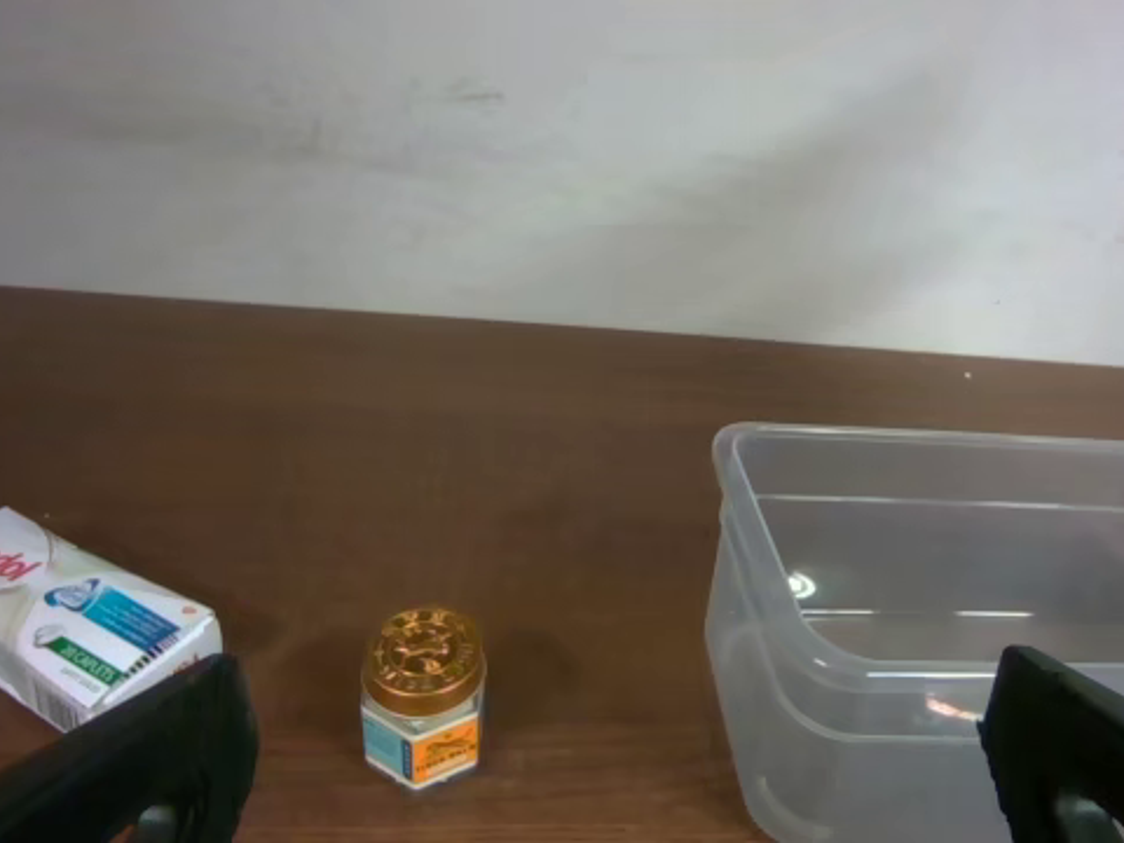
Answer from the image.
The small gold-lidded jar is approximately 4 cm in width.
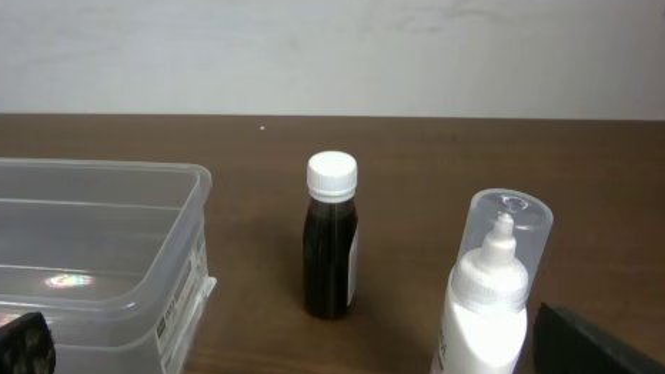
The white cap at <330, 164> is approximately 3 cm in width.
